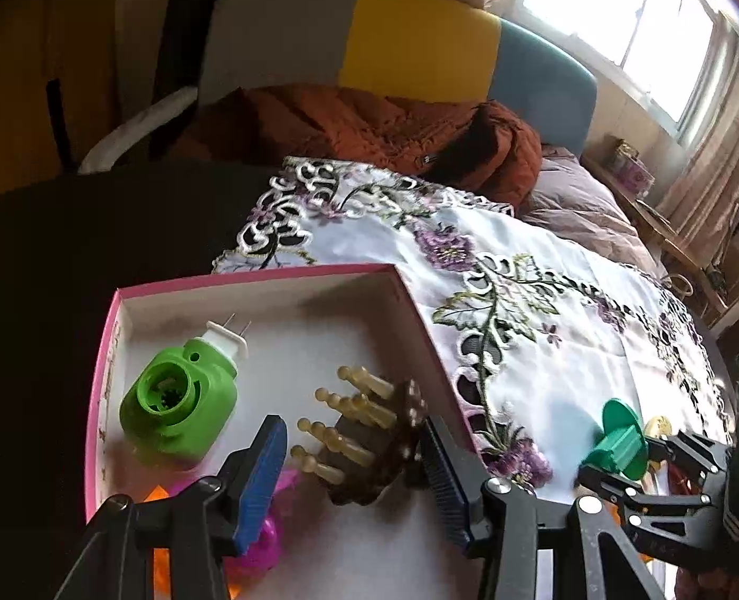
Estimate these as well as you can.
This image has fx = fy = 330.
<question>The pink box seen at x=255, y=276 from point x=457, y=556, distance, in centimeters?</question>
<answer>Roughly 20.1 centimeters.</answer>
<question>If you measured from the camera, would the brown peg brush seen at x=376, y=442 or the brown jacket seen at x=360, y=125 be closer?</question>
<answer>The brown peg brush.</answer>
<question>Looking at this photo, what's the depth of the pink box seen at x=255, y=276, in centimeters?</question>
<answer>Roughly 19.1 centimeters.</answer>
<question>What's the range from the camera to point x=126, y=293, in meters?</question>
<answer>Roughly 0.162 meters.</answer>
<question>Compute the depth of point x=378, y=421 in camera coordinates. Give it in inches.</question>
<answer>Roughly 4.8 inches.</answer>
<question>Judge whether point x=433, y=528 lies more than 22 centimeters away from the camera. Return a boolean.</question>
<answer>False</answer>
